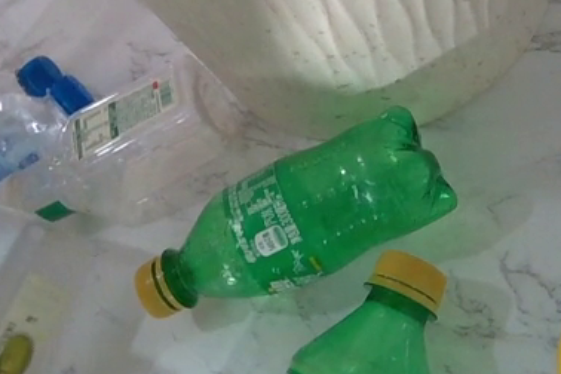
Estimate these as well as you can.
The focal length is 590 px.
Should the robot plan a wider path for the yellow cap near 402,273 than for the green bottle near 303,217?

no

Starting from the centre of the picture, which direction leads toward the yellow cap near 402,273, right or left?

right

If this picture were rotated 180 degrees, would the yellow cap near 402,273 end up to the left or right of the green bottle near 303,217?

left

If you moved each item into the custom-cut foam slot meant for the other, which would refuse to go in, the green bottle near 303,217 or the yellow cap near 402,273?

the green bottle

